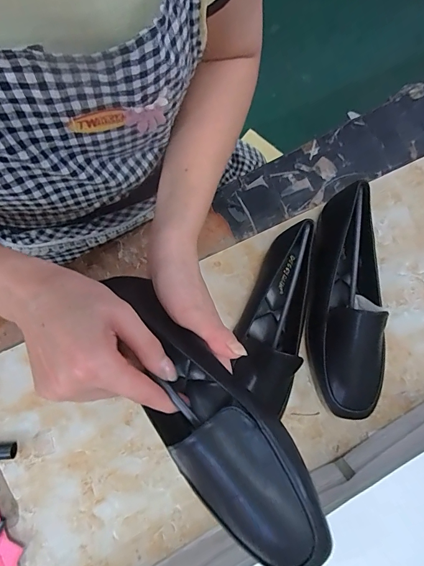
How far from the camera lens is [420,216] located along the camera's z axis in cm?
46.4

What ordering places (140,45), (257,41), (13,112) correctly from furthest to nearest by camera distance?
(257,41) > (13,112) > (140,45)

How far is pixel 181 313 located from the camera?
279 millimetres

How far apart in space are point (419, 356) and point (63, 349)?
0.398 m

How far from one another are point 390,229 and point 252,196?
178 mm

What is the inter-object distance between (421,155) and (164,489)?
1.718 feet

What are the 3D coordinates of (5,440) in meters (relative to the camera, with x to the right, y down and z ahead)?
(-0.219, 0.166, 0.391)

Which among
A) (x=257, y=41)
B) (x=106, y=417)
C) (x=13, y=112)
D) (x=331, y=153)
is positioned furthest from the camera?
(x=331, y=153)

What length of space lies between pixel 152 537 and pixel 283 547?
8.03 inches

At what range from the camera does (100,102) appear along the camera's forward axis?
23.8 centimetres

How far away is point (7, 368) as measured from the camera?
406 millimetres

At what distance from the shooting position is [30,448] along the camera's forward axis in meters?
0.393

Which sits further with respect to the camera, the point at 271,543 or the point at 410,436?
the point at 410,436

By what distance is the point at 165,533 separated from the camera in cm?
38.5

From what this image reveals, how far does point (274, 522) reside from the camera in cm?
24.2

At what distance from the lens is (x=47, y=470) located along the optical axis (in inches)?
15.41

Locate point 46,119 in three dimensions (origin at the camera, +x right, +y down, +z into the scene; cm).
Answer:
(-10.7, -10.6, 23.9)

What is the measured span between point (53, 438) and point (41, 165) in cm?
28.7

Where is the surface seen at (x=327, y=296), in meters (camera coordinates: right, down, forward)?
(0.126, 0.015, 0.403)

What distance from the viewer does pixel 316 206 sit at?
1.521 feet

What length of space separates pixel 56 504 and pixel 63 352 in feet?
0.835

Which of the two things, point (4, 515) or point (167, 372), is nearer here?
point (167, 372)

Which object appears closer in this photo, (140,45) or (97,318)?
(140,45)
